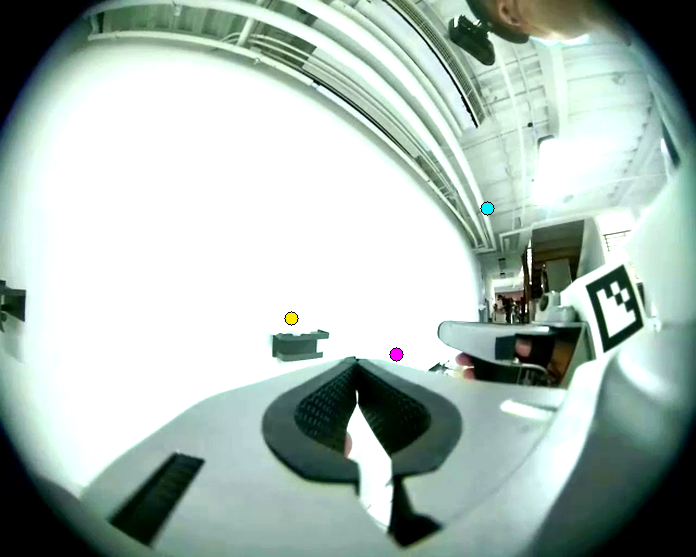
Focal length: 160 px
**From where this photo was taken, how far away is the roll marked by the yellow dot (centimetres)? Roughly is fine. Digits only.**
47

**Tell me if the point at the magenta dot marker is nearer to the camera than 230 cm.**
yes

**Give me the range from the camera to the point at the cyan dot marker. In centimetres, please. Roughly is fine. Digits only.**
219

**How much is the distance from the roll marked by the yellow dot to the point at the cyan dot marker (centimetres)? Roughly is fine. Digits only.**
332

